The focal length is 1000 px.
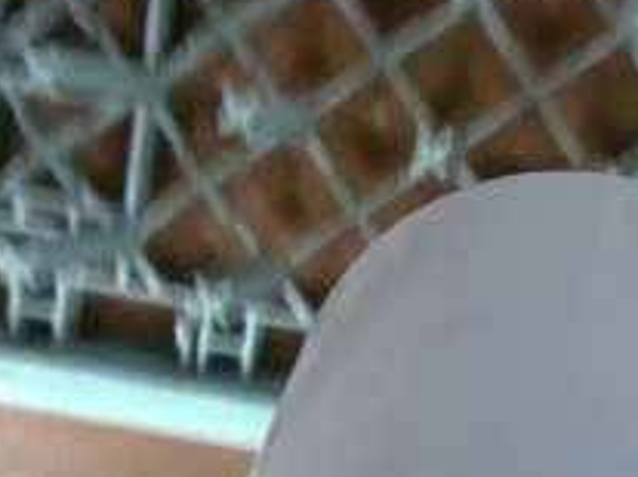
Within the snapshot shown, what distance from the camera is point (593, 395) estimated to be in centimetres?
7.1

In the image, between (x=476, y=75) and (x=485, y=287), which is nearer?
(x=485, y=287)

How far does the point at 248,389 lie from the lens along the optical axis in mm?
374

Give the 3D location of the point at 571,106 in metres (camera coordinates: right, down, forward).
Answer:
(0.089, -0.048, 0.353)

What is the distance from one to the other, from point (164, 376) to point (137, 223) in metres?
0.055

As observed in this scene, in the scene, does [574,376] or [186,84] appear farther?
[186,84]

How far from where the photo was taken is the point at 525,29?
0.356 m

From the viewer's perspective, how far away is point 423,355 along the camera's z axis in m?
0.081

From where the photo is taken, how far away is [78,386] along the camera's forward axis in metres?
0.377

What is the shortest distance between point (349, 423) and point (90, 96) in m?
0.316

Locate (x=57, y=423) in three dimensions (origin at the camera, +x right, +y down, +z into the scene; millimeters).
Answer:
(-96, 71, 408)

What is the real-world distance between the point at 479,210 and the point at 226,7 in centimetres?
28.6

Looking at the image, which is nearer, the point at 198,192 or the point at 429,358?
the point at 429,358

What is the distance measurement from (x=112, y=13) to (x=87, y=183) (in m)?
0.058

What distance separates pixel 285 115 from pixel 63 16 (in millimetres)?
79

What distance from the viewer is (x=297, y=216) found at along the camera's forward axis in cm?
37.8

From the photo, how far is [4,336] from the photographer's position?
0.393 m

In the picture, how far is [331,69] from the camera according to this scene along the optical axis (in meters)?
0.372

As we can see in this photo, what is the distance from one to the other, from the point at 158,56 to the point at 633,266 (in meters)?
0.302

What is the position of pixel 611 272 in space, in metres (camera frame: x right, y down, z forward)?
(0.026, 0.003, 0.087)

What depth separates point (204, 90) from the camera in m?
0.377
